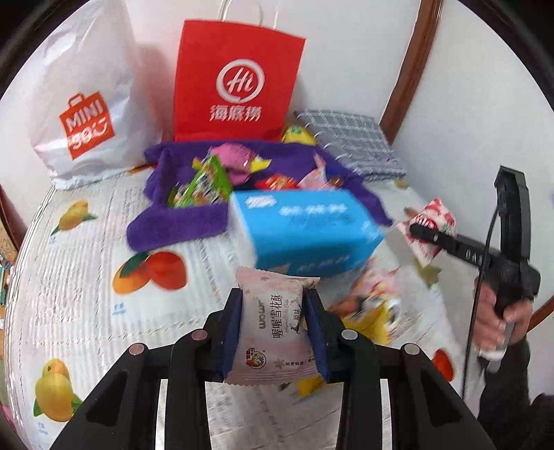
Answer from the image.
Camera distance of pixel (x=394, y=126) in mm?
602

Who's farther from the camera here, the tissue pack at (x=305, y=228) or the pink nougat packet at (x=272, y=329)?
tissue pack

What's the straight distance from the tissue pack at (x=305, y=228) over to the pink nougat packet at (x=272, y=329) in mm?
108

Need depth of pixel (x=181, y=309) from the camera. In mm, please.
171

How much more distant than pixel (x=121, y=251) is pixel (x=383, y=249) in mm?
95

